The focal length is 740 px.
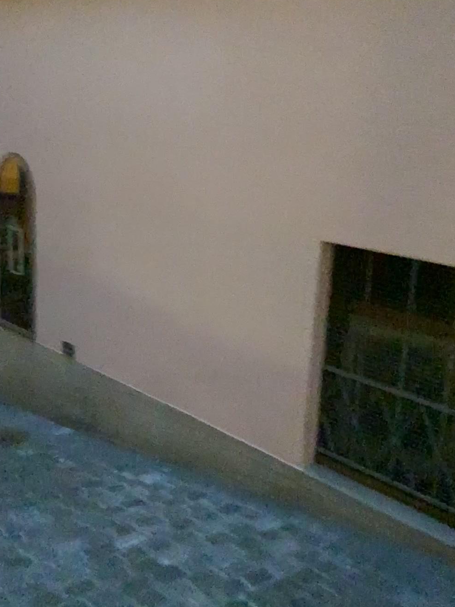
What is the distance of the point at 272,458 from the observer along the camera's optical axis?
10.3ft

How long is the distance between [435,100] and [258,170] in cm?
83

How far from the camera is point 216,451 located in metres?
3.40

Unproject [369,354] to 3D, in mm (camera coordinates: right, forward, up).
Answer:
(572, 2934, -204)

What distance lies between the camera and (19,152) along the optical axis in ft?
14.3

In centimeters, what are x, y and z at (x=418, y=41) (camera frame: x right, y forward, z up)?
(63, 238, 86)

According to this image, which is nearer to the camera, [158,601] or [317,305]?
[158,601]

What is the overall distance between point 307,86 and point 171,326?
133 cm

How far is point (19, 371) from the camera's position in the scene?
469 cm

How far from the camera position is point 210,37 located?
10.1 feet

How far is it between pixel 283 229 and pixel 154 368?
1.12 meters

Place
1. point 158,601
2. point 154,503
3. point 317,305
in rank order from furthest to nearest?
point 154,503
point 317,305
point 158,601

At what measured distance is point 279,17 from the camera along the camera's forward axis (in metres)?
2.80

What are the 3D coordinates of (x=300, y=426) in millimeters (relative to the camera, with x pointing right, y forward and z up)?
(297, 2991, -503)

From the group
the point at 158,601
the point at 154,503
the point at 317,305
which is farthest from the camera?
the point at 154,503

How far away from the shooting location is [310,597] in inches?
93.1

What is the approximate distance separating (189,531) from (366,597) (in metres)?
0.78

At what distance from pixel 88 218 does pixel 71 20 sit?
3.34 feet

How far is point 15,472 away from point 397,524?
6.06 feet

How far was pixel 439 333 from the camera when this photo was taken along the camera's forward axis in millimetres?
2633

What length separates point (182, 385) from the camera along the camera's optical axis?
3.52 metres
